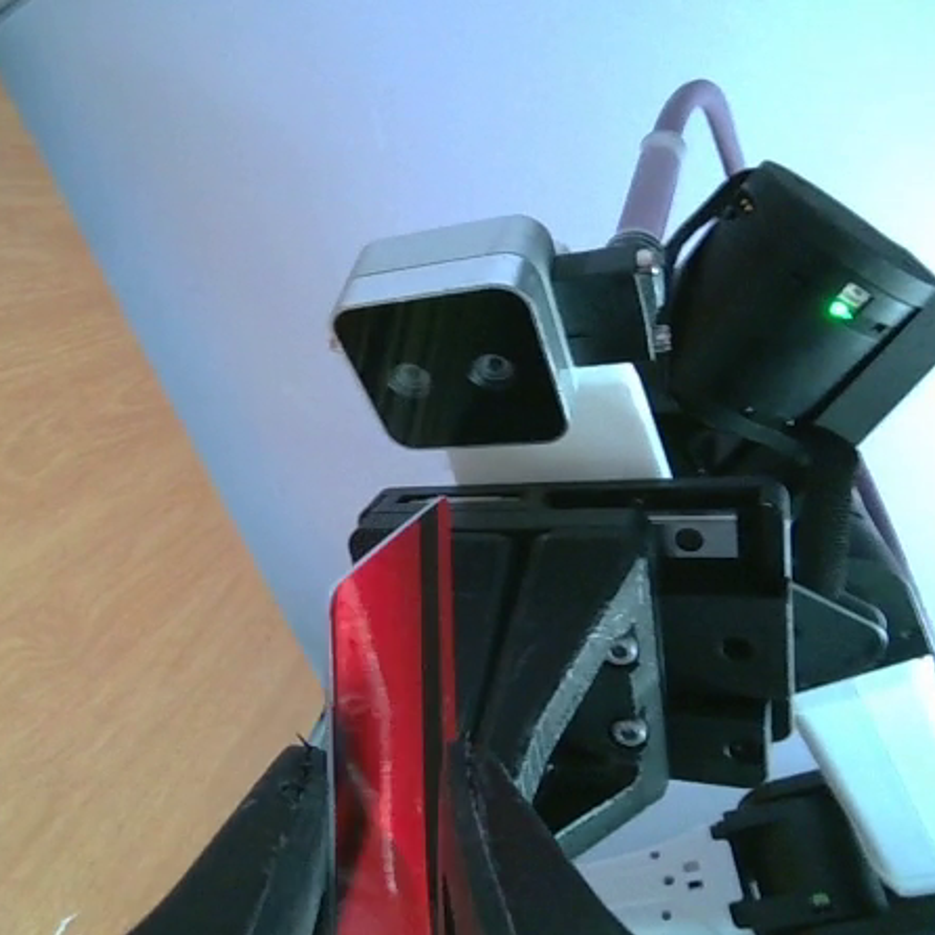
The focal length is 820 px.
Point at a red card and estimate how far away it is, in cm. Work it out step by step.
Position in the image: (395, 711)
Edge pixels: (332, 752), (441, 752)
Size in pixels = 441 - 332 = 109 px
True size: about 1.2 cm
Distance = focal length * true size / size in pixels = 820 * 1.2 / 109 = 9.0 cm
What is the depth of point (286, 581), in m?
0.822
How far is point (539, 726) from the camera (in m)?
0.143
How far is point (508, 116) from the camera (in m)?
0.636
